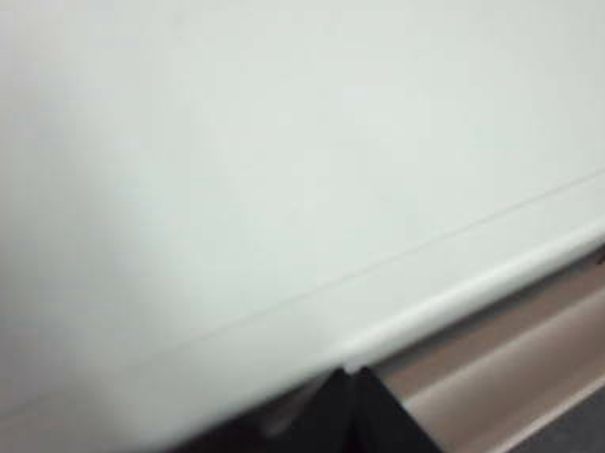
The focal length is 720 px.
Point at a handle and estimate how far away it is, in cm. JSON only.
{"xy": [548, 355], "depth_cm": 15.1}
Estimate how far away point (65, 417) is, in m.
0.103
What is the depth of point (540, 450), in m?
0.370
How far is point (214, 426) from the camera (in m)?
0.110
